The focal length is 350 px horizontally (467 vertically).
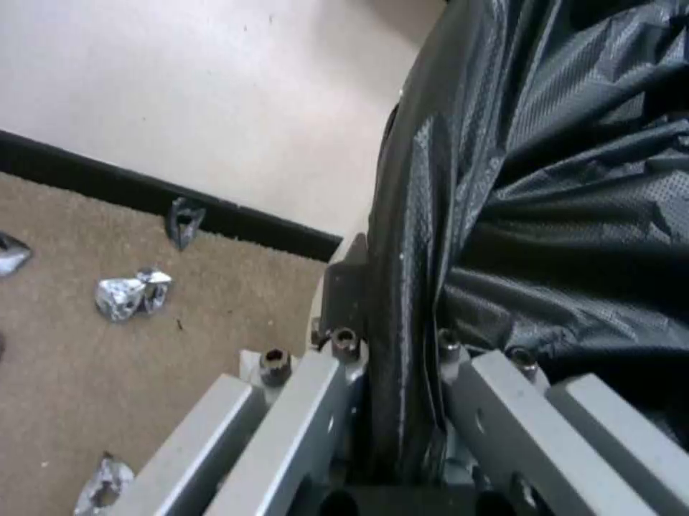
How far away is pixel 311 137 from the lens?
50.8 cm

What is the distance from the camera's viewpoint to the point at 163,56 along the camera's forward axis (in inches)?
16.36

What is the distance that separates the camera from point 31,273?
0.441 m

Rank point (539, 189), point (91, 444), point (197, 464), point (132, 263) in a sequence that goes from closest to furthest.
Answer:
point (197, 464), point (539, 189), point (91, 444), point (132, 263)

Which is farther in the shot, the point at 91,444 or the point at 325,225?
the point at 325,225

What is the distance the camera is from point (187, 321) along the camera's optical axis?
504 mm

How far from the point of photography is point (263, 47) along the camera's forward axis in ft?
1.378

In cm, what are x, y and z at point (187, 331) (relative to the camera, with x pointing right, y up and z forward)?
(-22.2, -7.5, 49.8)

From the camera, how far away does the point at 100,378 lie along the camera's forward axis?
424mm

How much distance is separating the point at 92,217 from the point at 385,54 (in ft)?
1.477

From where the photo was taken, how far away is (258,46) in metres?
0.419

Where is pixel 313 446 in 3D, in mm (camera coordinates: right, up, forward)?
(-7, -32, 80)

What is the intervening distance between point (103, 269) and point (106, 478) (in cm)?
21.1

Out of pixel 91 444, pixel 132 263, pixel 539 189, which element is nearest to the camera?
pixel 539 189

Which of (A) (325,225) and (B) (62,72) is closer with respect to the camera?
(B) (62,72)

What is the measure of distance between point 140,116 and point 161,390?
0.894ft

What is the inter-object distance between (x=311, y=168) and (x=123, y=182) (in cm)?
28.0

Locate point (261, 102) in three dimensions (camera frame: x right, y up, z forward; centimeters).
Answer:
(-11.0, 15.9, 46.6)

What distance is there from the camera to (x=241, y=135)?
1.626ft

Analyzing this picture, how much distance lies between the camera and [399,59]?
444 millimetres

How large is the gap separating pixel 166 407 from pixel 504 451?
46.2cm

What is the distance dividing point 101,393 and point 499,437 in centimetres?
48.0

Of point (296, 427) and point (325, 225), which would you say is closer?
point (296, 427)
